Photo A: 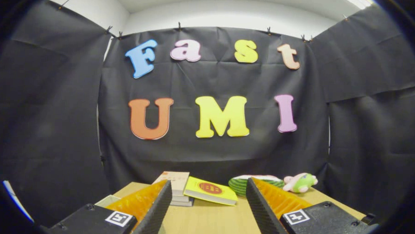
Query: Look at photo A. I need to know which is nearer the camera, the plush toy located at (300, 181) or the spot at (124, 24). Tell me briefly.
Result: Going with the plush toy located at (300, 181).
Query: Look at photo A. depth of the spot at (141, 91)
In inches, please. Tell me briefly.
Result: 42.6 inches.
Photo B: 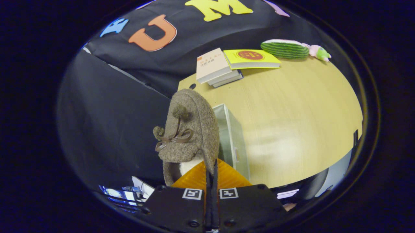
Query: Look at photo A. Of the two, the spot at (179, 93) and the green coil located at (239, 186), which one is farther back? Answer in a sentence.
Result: The spot at (179, 93) sits farther back.
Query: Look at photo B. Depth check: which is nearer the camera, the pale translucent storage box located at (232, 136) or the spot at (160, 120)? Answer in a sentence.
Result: It looks like the pale translucent storage box located at (232, 136) is nearer.
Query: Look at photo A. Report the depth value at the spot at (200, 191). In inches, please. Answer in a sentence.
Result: Its depth is about 24.9 inches.
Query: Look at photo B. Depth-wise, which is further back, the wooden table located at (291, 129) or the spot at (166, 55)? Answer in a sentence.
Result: The spot at (166, 55) lies farther out.
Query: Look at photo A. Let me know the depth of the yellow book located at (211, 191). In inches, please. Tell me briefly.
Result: About 25.9 inches.
